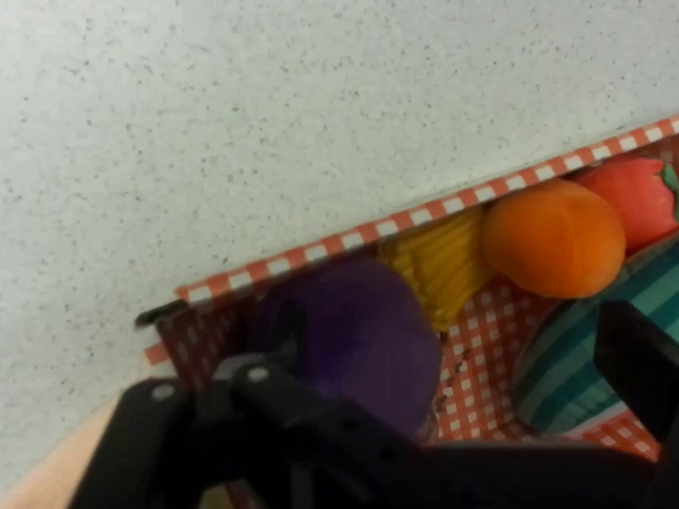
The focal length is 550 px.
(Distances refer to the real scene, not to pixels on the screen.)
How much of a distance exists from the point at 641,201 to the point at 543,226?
0.050m

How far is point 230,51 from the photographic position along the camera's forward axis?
215 mm

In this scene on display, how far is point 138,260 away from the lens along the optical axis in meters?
0.223

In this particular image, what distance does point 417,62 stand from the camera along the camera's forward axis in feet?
0.785

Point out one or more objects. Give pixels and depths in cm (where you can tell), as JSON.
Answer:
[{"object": "orange round toy", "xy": [555, 237], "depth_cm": 21.1}, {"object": "yellow toy", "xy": [447, 267], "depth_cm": 24.0}, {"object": "purple toy", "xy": [365, 331]}, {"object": "red toy", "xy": [633, 198], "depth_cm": 22.8}]

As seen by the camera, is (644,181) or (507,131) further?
(507,131)

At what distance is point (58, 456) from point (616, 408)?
9.35 inches

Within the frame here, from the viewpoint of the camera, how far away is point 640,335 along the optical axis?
13.5cm

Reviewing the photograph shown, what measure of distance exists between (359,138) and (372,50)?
0.037 m

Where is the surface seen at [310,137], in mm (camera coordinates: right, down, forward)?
(-12, -50, 231)

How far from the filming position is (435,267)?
237 millimetres

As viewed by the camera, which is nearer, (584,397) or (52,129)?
(52,129)

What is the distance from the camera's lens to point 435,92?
0.803 ft

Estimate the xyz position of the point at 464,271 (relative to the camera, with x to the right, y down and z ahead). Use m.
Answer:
(0.056, 0.007, 0.244)

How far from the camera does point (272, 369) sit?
0.118m

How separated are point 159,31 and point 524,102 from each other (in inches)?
6.57

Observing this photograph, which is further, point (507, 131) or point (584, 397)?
point (507, 131)

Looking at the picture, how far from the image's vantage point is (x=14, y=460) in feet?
0.763
